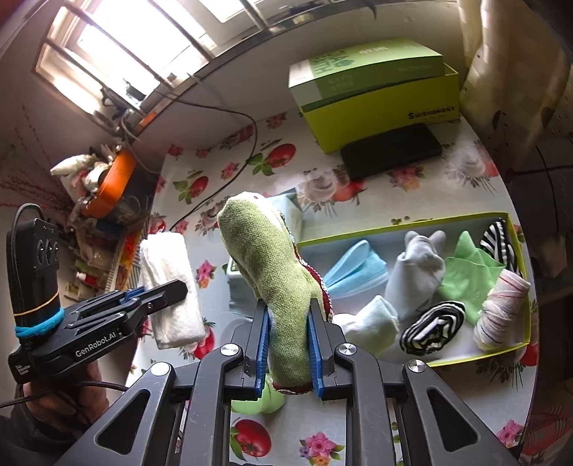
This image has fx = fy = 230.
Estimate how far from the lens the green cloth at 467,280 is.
18.6 cm

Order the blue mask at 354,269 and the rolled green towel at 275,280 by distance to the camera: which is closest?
the rolled green towel

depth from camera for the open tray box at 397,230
24.1 cm

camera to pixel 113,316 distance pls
11.2 cm

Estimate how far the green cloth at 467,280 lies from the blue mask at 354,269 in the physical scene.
13.5 cm

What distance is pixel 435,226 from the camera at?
22.1 cm

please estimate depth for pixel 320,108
30.6 cm

